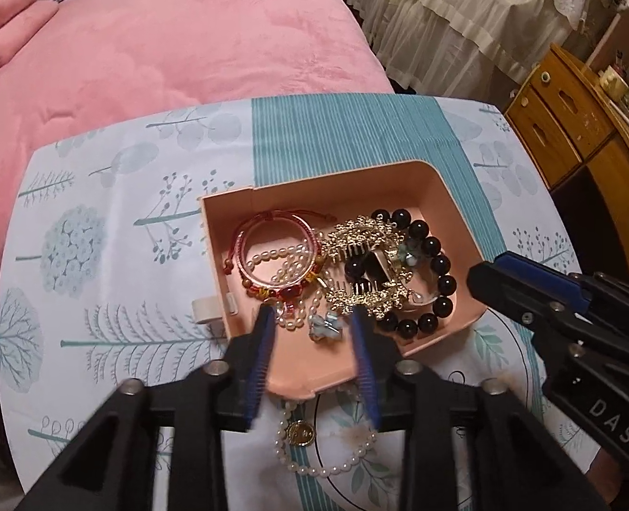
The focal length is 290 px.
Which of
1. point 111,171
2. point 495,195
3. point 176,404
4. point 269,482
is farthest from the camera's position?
point 495,195

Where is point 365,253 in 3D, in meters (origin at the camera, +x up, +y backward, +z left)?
(0.001, -0.206, -0.036)

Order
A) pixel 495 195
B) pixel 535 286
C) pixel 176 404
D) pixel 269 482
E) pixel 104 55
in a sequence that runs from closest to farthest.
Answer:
pixel 176 404
pixel 535 286
pixel 269 482
pixel 495 195
pixel 104 55

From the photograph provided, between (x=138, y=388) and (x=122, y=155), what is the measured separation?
26.0 centimetres

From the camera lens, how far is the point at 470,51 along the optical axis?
0.74m

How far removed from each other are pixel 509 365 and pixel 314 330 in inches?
7.08

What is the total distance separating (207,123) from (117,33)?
2.524 ft

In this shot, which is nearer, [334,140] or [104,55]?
[334,140]

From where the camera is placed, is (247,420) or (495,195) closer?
(247,420)

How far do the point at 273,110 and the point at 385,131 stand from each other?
0.12m

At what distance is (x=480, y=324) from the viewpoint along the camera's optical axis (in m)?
0.22

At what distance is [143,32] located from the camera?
0.53 m

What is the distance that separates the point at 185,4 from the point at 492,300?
108.8 cm

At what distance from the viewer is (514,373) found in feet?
0.66

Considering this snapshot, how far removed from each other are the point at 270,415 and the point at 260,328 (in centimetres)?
10.9

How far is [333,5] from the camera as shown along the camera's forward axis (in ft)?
2.13

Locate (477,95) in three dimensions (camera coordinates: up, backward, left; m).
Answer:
(0.574, -0.836, -0.605)

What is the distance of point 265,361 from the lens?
92 mm

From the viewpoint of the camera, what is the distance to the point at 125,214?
0.706 feet

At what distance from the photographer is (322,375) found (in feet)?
0.62

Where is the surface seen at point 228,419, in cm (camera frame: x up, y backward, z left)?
(-4.4, -6.7, 2.3)

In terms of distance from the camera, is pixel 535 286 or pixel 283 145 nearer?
pixel 535 286

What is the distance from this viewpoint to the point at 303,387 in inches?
6.66
